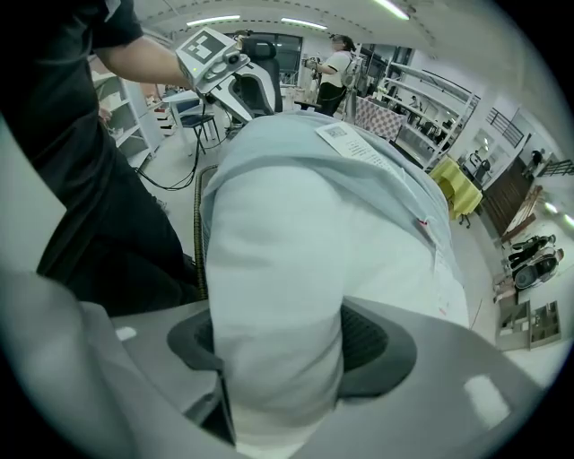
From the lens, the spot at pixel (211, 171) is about 33.6 centimetres away.
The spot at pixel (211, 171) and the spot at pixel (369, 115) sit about 237.6 centimetres from each other.
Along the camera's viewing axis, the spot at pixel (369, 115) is 144.3 centimetres out.
